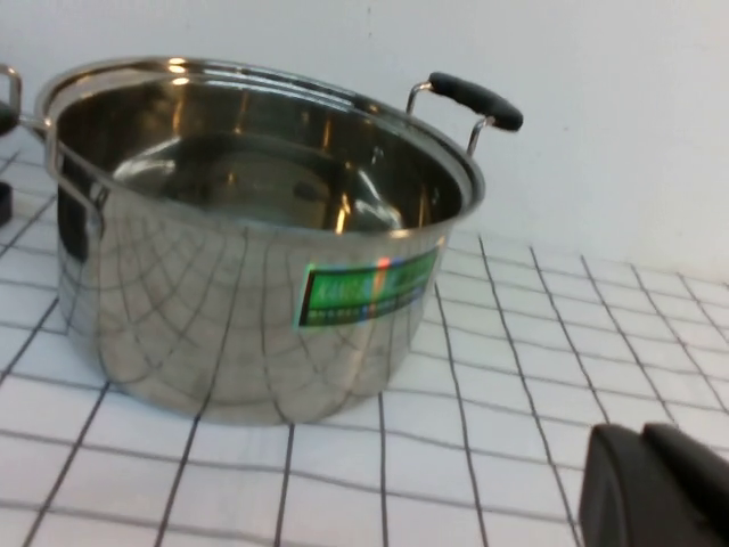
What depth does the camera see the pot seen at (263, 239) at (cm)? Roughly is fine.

Somewhere near 29 centimeters.

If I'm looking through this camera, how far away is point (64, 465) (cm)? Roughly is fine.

It's about 31 centimeters away.

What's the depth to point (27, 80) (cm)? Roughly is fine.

Somewhere near 54 centimeters.

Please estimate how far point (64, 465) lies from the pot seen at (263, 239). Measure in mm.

Approximately 139 millimeters.

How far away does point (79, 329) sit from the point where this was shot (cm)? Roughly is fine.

36 centimeters or so.

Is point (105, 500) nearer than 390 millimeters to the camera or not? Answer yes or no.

Yes

